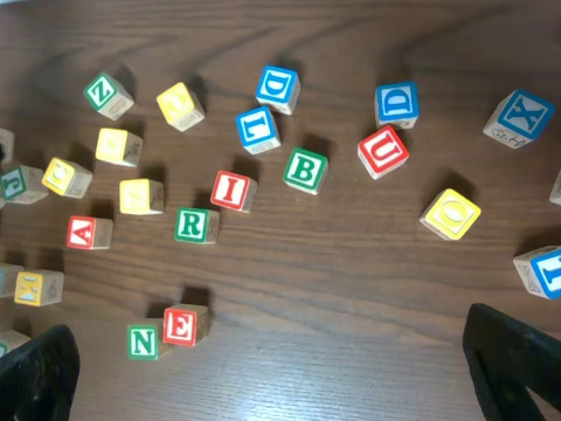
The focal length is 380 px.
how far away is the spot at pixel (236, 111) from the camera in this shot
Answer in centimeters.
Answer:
36.5
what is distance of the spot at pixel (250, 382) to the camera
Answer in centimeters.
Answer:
34.2
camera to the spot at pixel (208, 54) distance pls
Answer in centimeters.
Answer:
37.6
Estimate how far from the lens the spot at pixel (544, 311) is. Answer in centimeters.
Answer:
30.6
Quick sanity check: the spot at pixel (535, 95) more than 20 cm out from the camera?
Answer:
Yes.
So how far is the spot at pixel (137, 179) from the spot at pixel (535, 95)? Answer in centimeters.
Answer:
35.0
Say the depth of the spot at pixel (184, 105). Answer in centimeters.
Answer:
34.3
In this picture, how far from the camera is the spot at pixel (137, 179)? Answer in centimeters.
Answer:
34.6
